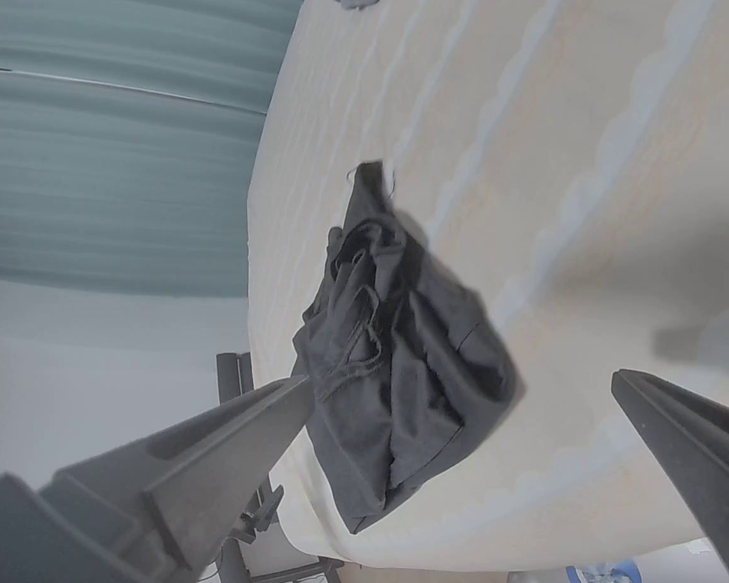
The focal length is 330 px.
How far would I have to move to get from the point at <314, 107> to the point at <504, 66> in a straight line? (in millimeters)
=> From the point at <314, 107> to the point at <504, 66> it is 436 millimetres.
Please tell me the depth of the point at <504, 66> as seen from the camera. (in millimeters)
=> The camera depth at the point at <504, 66> is 138 millimetres.
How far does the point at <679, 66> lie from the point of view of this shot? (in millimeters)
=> The point at <679, 66> has a depth from the camera of 61 millimetres.
